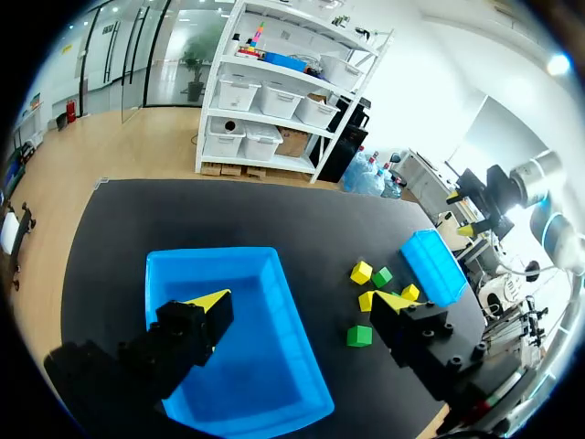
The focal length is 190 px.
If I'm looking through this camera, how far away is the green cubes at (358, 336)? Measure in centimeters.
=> Approximately 25.4 cm.
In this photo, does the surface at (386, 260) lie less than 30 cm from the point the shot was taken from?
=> No.
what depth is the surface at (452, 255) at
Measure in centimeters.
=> Approximately 47.1 cm.
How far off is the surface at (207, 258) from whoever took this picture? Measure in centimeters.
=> Approximately 21.3 cm.
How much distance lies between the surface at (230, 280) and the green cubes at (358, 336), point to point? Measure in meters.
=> Approximately 0.215 m.
